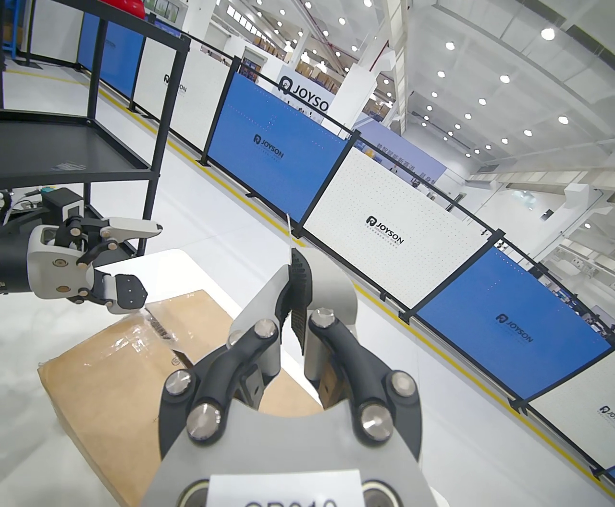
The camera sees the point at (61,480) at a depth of 0.27 m.
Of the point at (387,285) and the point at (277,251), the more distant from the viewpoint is the point at (387,285).
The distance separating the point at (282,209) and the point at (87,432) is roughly 2.31 m.
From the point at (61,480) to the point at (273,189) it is 2.33 m.
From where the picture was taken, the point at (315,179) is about 2.20 m away.
